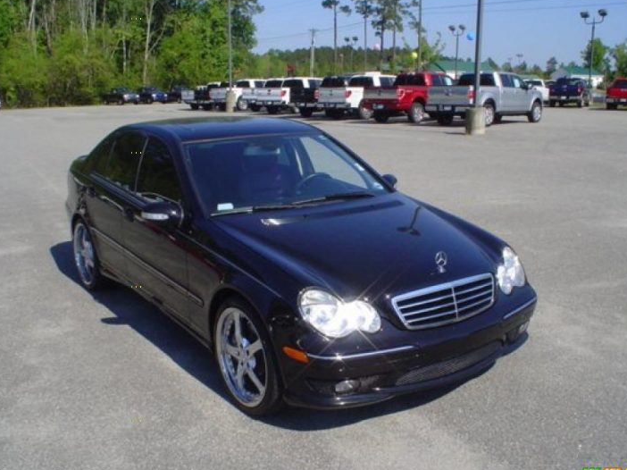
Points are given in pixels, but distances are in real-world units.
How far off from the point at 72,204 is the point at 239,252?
3302 mm

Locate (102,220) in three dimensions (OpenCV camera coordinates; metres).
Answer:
(-1.78, -0.12, 5.76)

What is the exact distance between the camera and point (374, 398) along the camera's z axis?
349 centimetres

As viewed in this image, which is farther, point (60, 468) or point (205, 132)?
point (205, 132)

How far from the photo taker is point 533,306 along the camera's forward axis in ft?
13.7

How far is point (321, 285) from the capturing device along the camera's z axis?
3594 millimetres

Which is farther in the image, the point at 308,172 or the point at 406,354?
the point at 308,172

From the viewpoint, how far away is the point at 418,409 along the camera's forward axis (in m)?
3.88

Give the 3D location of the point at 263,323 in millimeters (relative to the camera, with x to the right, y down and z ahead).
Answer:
(-269, 469, 3633)

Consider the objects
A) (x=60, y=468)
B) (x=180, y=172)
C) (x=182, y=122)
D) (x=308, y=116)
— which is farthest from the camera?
(x=308, y=116)

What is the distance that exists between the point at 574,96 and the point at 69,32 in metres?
47.0

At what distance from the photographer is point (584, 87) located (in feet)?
138

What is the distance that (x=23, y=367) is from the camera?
4.58 meters

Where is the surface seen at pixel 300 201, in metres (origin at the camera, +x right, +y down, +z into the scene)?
(-0.09, -0.23, 4.69)

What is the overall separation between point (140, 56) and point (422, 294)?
246ft

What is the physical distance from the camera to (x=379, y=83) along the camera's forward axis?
30.4 m

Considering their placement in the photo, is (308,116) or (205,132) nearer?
(205,132)

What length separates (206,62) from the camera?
215 feet

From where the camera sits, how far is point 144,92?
58947 mm

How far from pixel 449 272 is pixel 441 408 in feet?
2.56

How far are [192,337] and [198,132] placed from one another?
4.93ft

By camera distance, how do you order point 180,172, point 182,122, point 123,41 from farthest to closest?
point 123,41 → point 182,122 → point 180,172

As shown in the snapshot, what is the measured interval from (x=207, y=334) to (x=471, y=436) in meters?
1.66
